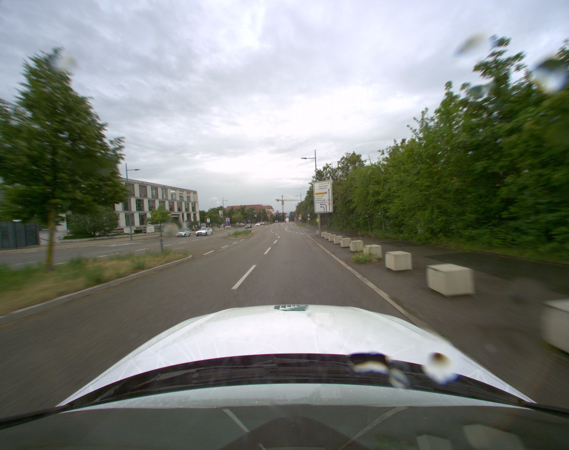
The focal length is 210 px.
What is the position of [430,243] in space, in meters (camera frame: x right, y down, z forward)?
(6.90, 0.95, 10.37)

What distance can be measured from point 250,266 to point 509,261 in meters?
7.60

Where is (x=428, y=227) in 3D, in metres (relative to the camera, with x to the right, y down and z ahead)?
(6.69, 0.16, 10.20)

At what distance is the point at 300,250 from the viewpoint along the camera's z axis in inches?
453

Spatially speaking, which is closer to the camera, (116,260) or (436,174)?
(116,260)

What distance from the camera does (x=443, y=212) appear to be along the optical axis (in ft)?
33.0

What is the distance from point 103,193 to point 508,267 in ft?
42.1

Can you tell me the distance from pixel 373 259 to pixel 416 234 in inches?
208

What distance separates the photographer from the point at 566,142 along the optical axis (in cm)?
508

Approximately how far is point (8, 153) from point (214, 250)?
831cm

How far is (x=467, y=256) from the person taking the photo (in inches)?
272

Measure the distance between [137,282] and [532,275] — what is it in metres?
9.50

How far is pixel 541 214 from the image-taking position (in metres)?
5.76

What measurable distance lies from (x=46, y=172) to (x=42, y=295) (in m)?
4.61

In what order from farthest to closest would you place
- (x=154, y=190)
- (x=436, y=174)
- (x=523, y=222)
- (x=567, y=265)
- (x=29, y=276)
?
1. (x=154, y=190)
2. (x=436, y=174)
3. (x=523, y=222)
4. (x=29, y=276)
5. (x=567, y=265)

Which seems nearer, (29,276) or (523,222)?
(29,276)

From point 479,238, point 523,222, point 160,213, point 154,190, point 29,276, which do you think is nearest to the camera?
point 29,276

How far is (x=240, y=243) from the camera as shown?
16.5m

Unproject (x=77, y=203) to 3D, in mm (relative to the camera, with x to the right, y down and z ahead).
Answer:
(-7113, -680, 7182)

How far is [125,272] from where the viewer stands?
21.2 ft

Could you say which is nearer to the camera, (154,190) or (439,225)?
(439,225)

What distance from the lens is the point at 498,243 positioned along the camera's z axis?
7592 mm

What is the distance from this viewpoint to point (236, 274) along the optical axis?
642 cm
